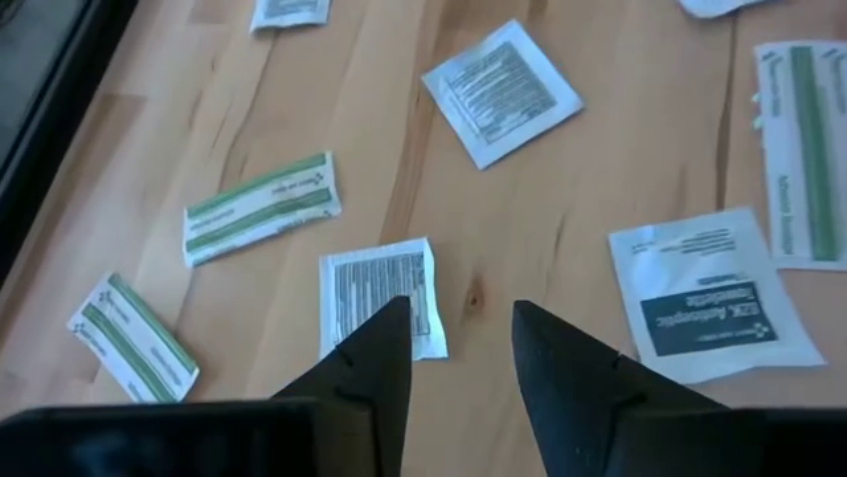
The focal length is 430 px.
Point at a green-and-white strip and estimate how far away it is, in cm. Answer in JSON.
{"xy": [289, 198], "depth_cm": 20.9}
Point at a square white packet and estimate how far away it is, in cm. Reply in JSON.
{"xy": [716, 326], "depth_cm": 14.4}
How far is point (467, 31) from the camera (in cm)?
21.0
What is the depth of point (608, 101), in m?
0.179
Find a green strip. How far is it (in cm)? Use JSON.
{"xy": [115, 282], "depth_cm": 22.6}
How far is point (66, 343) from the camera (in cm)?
22.3
